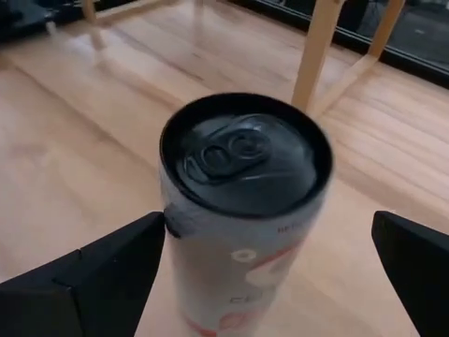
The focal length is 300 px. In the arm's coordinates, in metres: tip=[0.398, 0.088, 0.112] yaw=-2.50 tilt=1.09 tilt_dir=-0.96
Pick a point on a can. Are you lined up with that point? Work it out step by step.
Can: pixel (247, 159)
Spot straight below the gripper: (272, 221)
Offset right in the image: about -0.011 m
Offset up in the image: about 0.002 m
Image right, in the arm's axes = (cos(yaw), sin(yaw)) = (cos(-2.50), sin(-2.50)) = (-0.801, -0.598)
Image up, in the arm's axes = (-sin(yaw), cos(yaw)) = (0.598, -0.801)
Move = offset right * image right + offset up * image up = -0.011 * (-0.801, -0.598) + 0.002 * (0.598, -0.801) = (0.010, 0.005) m
New position = tip + move = (0.398, 0.088) + (0.010, 0.005) = (0.408, 0.093) m
Distance to move = sqrt(0.010^2 + 0.005^2) = 0.011 m
Lined up (within 0.02 m)? 0.011 < 0.02, so yes
